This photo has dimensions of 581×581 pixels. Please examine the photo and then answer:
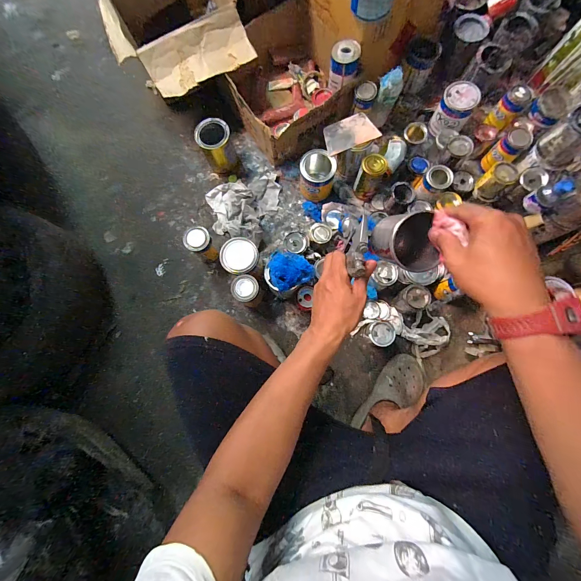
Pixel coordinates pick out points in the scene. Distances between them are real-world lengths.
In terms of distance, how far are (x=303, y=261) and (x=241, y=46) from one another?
711 mm

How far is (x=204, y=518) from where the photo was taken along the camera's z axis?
268 millimetres

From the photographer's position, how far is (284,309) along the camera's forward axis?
33.31 inches

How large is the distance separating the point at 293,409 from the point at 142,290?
731mm

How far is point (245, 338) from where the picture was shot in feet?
1.38

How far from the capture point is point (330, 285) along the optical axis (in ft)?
1.40

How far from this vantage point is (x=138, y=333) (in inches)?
34.41

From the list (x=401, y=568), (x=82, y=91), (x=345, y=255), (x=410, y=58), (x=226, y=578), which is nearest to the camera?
(x=226, y=578)

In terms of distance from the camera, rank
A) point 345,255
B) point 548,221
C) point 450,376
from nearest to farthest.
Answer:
point 345,255
point 450,376
point 548,221

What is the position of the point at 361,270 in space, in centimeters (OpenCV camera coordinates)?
(10.3, -2.8, 39.7)

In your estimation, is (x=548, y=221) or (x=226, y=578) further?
(x=548, y=221)

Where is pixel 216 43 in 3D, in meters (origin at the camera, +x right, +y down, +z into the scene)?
(-0.231, -0.770, 0.852)

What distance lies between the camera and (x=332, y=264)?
441 millimetres

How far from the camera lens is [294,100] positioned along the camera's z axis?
96.9 cm

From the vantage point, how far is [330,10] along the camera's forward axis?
786 millimetres

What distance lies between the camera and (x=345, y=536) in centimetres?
31.1

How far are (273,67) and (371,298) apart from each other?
0.90 m

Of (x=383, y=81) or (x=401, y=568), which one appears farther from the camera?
(x=383, y=81)

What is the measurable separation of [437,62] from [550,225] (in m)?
0.64

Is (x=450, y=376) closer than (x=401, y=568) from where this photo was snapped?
No

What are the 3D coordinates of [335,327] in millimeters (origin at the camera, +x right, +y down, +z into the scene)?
(68, 55, 410)

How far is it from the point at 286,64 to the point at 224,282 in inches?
32.32

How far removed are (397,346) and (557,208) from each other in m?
0.56
